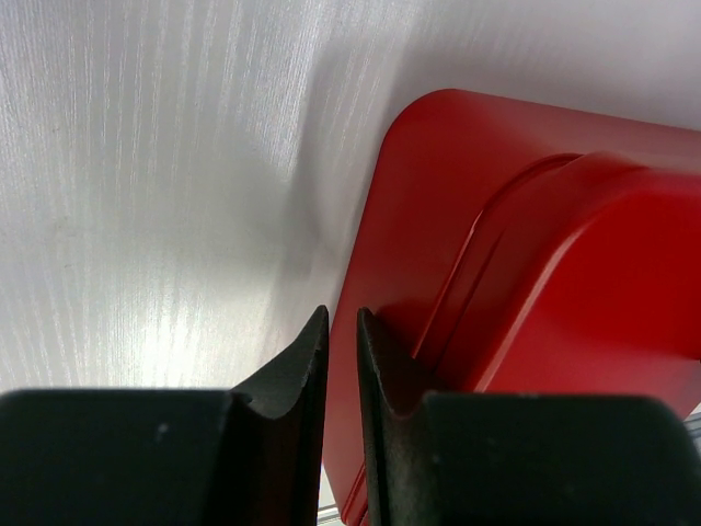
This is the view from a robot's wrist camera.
From the camera, how far is the surface at (x=205, y=44)?
A. 0.104 metres B. 0.370 metres C. 0.698 metres D. 0.197 metres

A

what is distance of the surface at (x=598, y=46) to the camera
A. 0.314 metres B. 0.146 metres C. 0.068 metres D. 0.676 metres

B

What's the depth to the surface at (x=619, y=126)?
A. 0.274 metres B. 0.150 metres

B

Say which is nearer to the lens: the surface at (x=261, y=121) or the surface at (x=319, y=255).
A. the surface at (x=261, y=121) B. the surface at (x=319, y=255)

A

Estimate the camera's range to the surface at (x=32, y=49).
A. 0.175 metres B. 0.050 metres C. 0.093 metres

C

Say the depth of the surface at (x=348, y=82).
A. 0.123 metres B. 0.262 metres

A

